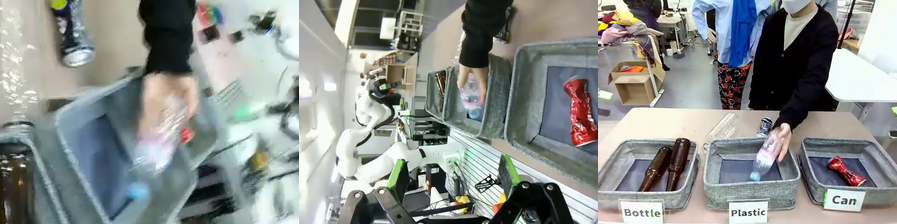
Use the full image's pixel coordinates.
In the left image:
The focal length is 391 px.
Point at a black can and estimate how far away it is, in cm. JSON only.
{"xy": [71, 27], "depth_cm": 62.0}
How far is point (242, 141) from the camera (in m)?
2.093
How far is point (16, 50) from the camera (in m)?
0.534
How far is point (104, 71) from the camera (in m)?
0.751
